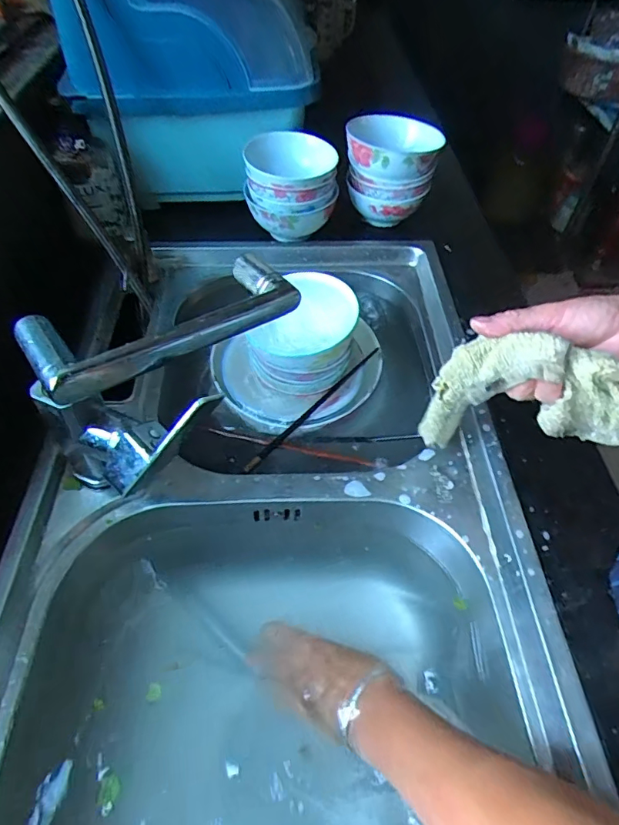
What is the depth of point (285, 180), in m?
0.587
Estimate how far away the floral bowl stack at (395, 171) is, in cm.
66.1
